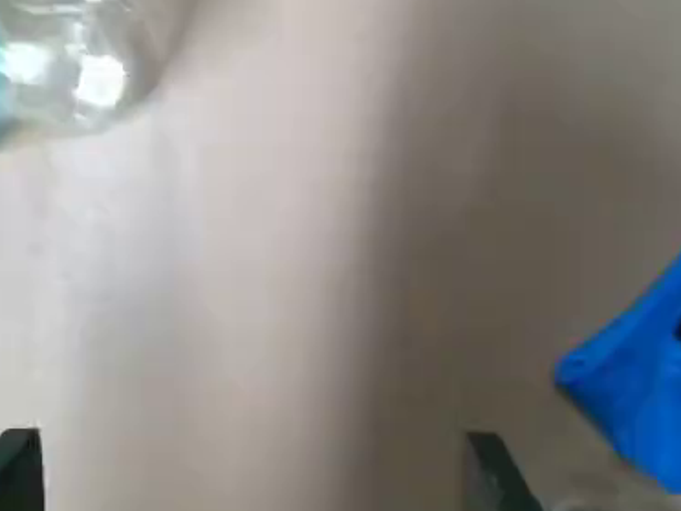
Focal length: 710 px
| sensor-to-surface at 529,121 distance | 36 centimeters |
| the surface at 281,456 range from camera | 42 centimeters |
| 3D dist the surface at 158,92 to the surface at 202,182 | 5 centimeters |
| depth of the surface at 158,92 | 35 centimeters |
